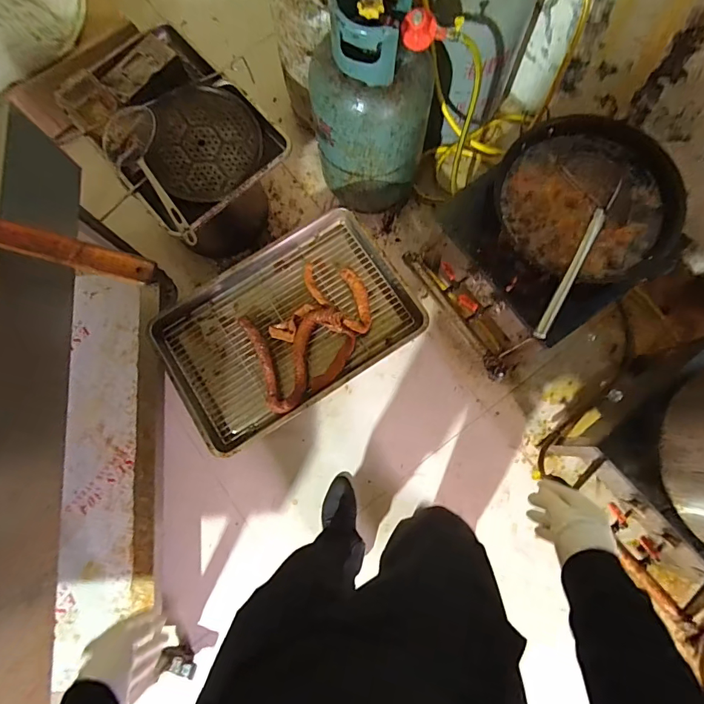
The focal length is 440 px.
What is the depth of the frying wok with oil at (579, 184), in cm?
94.8
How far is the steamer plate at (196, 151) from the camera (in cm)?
114.0
